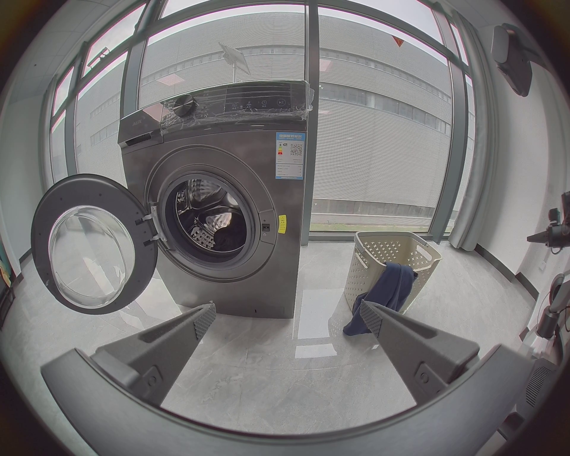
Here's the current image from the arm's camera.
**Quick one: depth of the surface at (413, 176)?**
110.7 centimeters

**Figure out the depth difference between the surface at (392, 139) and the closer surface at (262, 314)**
35.6 centimeters

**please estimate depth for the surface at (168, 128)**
29.6 centimeters

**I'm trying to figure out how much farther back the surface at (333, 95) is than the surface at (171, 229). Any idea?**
38.8 centimeters

